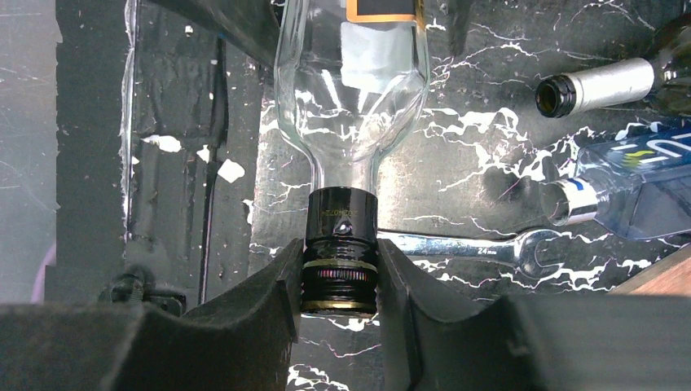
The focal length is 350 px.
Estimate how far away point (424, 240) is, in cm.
31.2
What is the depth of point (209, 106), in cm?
28.6
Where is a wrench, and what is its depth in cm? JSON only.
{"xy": [512, 252], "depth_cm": 31.5}
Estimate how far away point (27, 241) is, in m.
0.29
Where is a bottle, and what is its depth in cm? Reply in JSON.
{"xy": [627, 191], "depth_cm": 23.7}
